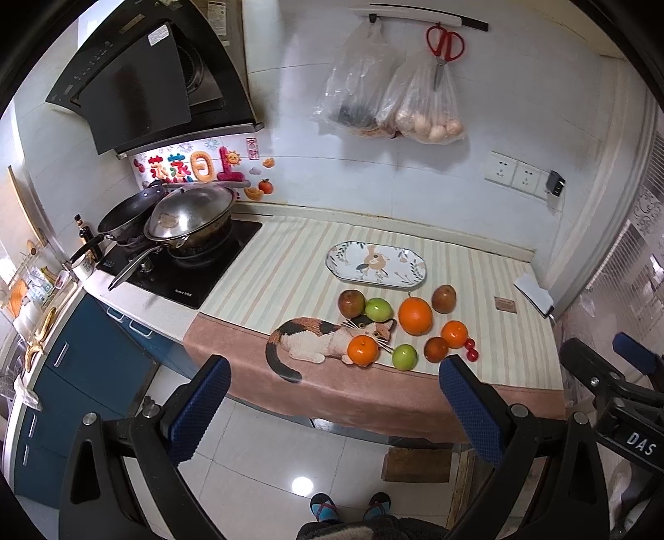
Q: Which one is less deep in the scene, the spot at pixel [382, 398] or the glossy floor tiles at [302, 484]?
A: It looks like the spot at pixel [382, 398] is nearer.
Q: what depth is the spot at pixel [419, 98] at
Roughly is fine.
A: Roughly 447 millimeters from the viewpoint.
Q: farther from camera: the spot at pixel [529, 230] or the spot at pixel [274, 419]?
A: the spot at pixel [274, 419]
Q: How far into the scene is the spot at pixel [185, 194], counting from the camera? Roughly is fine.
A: Estimated at 644 millimeters.
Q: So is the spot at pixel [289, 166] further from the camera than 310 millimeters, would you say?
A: yes
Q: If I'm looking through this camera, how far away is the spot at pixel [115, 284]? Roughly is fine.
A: Roughly 488 millimeters from the viewpoint.
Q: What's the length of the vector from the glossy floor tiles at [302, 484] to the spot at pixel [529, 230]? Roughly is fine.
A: Just about 1374 millimeters.
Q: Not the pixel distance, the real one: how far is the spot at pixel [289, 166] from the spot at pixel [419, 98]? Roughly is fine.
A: About 465 millimeters apart.
